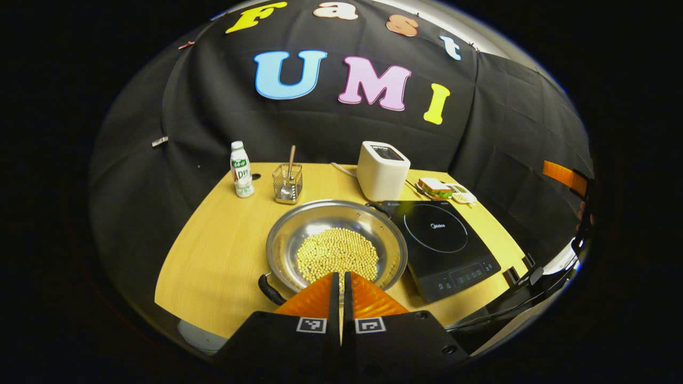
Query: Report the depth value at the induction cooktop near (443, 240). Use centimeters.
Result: 35.7
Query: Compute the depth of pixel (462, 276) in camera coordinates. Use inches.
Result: 10.2
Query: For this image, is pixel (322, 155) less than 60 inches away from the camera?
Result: yes
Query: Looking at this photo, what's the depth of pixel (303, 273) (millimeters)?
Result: 303
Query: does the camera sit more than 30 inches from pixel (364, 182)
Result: no
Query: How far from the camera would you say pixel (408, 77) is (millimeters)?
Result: 659
